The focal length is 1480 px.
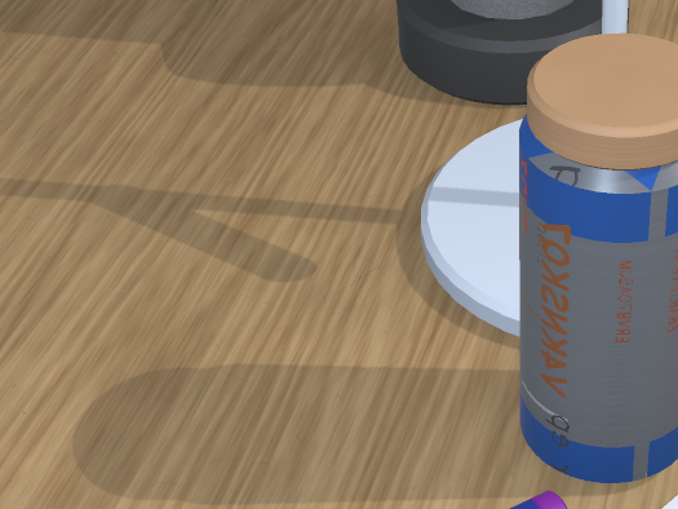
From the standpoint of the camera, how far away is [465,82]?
27.20 inches

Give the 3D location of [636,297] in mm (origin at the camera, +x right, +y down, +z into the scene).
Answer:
(91, 13, 447)

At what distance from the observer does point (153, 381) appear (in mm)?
566

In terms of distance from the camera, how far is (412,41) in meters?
0.705

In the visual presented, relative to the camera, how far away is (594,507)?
0.500 m

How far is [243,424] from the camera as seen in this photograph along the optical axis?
0.545m

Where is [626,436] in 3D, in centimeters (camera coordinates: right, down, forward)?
(9.5, 6.0, 48.5)

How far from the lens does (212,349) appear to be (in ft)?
1.896

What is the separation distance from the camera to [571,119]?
420 mm

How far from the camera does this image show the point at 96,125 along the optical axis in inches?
27.90

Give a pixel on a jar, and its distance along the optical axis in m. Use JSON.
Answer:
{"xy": [614, 252], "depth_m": 0.437}
